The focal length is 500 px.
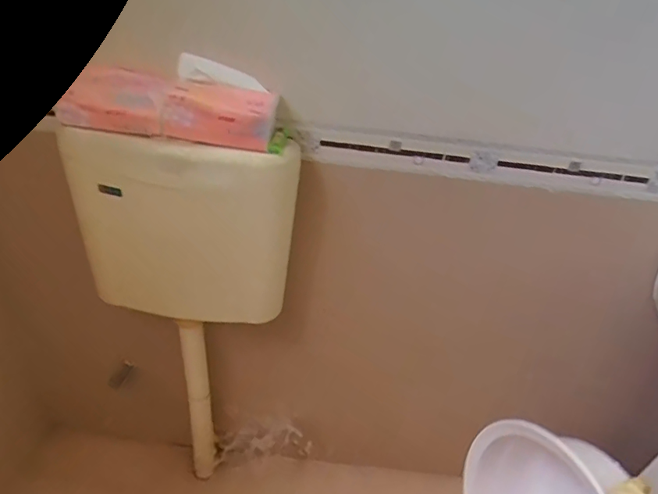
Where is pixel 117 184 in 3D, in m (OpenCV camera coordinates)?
(-0.337, -0.100, 0.796)

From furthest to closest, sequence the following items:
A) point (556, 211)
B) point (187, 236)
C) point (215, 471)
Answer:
point (215, 471)
point (556, 211)
point (187, 236)

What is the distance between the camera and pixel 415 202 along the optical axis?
0.946 m

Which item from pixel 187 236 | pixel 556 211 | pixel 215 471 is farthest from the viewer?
pixel 215 471

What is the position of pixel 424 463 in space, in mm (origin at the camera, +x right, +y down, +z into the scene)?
(257, 582, 1350)

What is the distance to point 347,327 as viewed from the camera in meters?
1.139

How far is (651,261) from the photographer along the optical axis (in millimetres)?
999

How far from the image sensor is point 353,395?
124.8cm

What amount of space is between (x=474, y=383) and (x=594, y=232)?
1.686 ft

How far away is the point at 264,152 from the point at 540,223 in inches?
21.90

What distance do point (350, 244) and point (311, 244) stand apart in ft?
0.270

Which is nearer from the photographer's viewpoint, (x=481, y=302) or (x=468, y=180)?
(x=468, y=180)

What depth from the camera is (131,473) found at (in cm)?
126.4

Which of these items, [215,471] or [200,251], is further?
[215,471]

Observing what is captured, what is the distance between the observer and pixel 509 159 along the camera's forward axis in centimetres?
84.2

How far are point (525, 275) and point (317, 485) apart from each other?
2.376ft

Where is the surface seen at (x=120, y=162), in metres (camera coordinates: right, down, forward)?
(-0.324, -0.132, 0.778)

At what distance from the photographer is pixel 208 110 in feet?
2.364

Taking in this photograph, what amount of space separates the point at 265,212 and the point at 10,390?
0.881 metres

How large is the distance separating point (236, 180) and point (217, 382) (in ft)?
1.928

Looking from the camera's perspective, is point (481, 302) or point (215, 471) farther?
point (215, 471)

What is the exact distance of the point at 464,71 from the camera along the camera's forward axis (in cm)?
80.0

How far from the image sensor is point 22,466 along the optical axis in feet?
3.941
